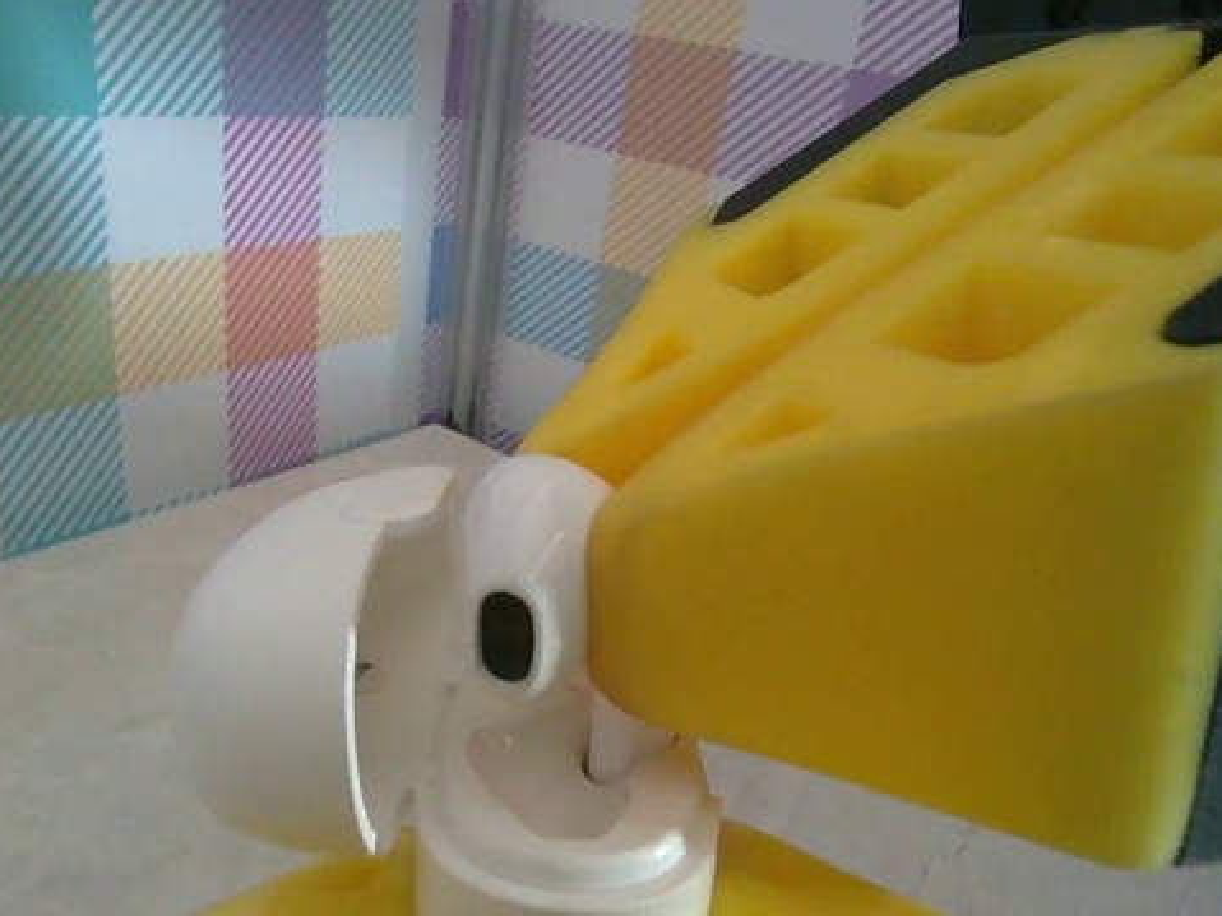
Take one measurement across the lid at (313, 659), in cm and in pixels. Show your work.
Real size ≈ 2.3 cm
Opposite edges: (311, 850), (315, 493)
Size in pixels = √((315 − 311)² + (850 − 493)²) = 357 px
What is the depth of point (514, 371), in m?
0.927
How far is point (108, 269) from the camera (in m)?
0.627
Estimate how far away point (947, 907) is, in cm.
46.0
